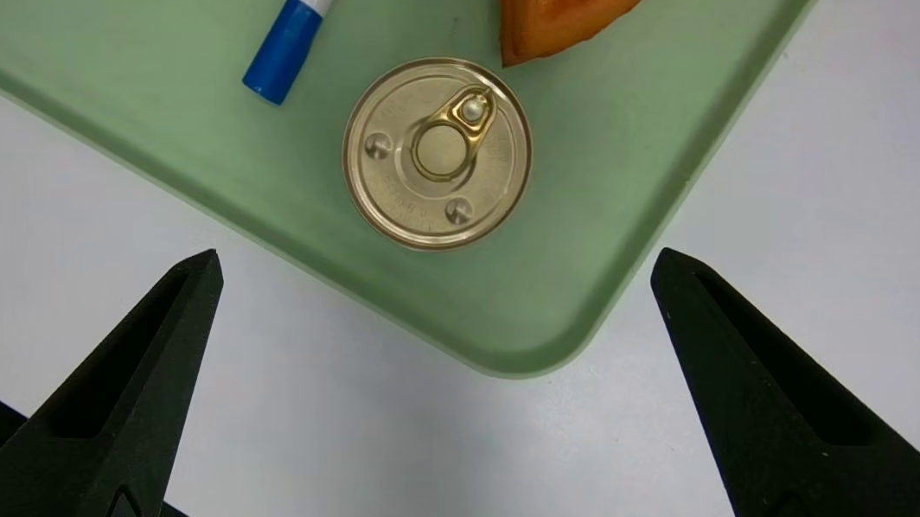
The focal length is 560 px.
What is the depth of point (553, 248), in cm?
22.9
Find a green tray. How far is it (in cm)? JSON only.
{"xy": [118, 53], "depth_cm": 24.1}
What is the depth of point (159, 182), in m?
0.23
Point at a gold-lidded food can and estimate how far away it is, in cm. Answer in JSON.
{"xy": [437, 143], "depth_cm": 19.6}
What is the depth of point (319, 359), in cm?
25.2
